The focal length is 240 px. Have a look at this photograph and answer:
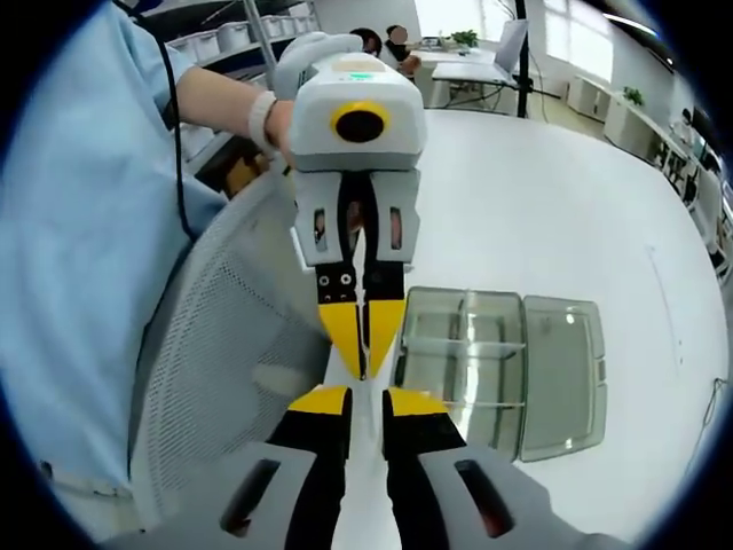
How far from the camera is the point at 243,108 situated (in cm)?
19.3

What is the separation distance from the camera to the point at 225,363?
20.8 centimetres

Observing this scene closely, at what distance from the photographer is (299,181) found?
13.5cm

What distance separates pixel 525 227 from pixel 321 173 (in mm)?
306

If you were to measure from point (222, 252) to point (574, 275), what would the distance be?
42.4 cm

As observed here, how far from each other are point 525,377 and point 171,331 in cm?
31.5

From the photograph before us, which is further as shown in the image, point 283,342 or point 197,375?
point 283,342

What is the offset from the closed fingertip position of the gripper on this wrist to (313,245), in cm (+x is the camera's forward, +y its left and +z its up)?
(0.7, 3.4, 8.1)

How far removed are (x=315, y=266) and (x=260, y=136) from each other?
6.96 inches

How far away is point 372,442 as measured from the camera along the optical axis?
0.20 m

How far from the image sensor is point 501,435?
16.9 centimetres

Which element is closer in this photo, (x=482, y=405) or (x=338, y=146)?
(x=338, y=146)

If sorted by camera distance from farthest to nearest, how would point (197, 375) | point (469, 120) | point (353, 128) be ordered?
point (469, 120) → point (197, 375) → point (353, 128)

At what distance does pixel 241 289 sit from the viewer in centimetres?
22.8

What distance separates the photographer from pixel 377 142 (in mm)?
108

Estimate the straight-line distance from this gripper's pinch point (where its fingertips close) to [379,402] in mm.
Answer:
115

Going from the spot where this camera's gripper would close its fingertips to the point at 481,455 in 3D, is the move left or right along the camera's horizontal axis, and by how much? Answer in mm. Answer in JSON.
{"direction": "right", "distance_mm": 29}

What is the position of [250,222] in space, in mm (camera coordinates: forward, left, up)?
(224, 121, 59)

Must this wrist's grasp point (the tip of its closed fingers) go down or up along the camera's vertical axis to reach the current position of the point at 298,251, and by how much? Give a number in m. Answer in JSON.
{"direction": "up", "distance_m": 0.078}

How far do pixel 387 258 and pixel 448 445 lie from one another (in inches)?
3.91

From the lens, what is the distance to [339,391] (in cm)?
10.0

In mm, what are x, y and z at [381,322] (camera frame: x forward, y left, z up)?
(131, -8, -23)

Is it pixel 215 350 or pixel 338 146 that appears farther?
pixel 215 350

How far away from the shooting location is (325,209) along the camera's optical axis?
13.5 cm

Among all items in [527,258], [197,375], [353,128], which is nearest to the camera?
[353,128]

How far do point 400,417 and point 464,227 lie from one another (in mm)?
295

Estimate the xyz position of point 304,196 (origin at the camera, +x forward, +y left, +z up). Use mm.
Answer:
(135, 38, 50)
